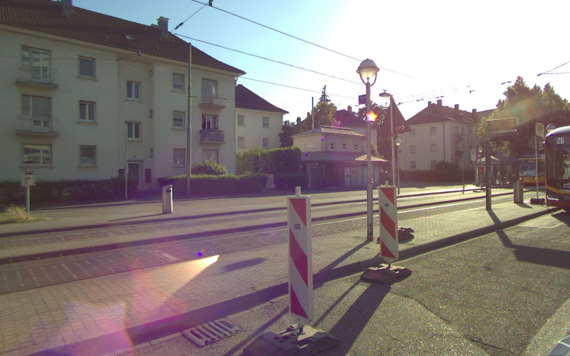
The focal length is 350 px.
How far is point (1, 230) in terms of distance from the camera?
971cm

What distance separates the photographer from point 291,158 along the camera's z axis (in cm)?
3124

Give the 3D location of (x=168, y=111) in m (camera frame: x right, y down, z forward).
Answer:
(-9.03, -4.98, 27.21)

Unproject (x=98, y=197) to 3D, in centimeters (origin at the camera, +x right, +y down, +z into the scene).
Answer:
(-1083, 109, 2053)

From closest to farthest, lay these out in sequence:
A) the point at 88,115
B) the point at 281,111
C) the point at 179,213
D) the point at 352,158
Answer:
the point at 179,213 → the point at 88,115 → the point at 352,158 → the point at 281,111

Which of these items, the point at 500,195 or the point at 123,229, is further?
the point at 500,195

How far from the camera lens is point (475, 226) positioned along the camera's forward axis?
882 cm

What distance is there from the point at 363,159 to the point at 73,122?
84.0 feet

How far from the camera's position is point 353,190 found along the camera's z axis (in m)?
30.0

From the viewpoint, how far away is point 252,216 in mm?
12831

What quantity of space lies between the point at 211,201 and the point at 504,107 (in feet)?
158

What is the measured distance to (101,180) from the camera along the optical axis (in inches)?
803

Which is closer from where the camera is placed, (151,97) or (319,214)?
(319,214)

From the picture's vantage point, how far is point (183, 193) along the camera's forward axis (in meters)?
23.9

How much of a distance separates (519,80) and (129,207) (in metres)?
55.7

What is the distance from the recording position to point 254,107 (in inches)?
1907

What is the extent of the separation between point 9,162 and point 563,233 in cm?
2624

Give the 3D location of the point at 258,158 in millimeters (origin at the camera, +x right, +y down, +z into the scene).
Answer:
(-2638, -1878, 34641)

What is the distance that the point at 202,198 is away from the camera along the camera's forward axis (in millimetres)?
22485

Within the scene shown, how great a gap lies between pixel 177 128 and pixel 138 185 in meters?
7.18

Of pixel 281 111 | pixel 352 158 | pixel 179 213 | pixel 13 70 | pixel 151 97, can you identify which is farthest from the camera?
pixel 281 111

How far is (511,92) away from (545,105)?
4850mm

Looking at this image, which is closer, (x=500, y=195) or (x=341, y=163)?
(x=500, y=195)
